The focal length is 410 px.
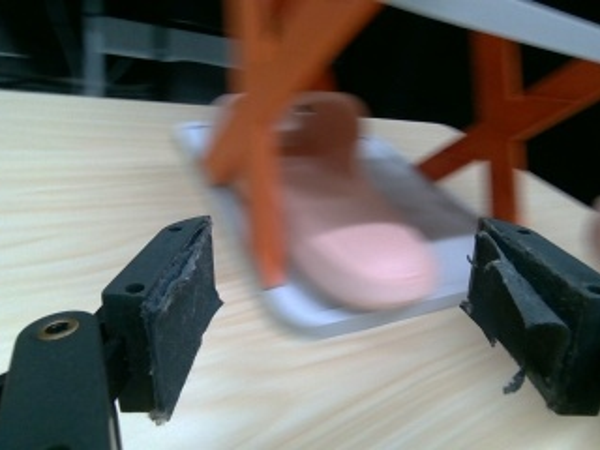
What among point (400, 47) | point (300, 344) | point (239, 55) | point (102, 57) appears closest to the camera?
point (300, 344)

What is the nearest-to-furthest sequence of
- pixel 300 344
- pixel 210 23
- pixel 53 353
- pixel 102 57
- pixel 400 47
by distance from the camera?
1. pixel 53 353
2. pixel 300 344
3. pixel 210 23
4. pixel 400 47
5. pixel 102 57

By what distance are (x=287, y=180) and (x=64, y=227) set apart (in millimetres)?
140

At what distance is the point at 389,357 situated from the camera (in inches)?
8.77

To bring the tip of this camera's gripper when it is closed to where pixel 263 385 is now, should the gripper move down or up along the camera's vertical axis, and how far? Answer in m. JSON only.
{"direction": "down", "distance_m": 0.067}

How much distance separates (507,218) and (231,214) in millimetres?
238

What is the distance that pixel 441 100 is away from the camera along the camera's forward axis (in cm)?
137.2

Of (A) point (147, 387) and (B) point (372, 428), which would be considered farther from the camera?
(B) point (372, 428)

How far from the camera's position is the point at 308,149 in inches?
13.33

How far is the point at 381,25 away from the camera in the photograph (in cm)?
142.1

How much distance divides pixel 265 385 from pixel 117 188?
182 mm

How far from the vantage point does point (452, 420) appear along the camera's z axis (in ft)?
0.650

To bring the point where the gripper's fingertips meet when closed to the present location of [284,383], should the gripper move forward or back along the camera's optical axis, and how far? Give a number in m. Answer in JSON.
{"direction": "forward", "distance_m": 0.080}

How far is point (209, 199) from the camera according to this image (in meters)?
0.305

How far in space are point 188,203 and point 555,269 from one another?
260 mm

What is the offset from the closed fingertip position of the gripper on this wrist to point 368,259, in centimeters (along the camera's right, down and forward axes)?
(2.5, 1.2, 11.0)

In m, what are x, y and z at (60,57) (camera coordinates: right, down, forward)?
(-1.100, -0.773, 1.886)

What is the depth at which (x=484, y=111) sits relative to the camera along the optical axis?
350 millimetres

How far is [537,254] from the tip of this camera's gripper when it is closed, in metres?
0.049

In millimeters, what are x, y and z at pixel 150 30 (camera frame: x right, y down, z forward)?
(-630, -821, 1726)

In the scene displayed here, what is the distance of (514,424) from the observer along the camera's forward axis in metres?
0.205

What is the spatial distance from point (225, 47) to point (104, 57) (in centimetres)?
53.3

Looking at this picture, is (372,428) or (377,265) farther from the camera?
(377,265)

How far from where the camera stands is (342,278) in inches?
8.56

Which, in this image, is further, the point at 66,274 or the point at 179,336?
the point at 66,274

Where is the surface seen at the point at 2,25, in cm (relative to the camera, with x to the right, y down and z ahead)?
(-131.5, -88.4, 181.9)
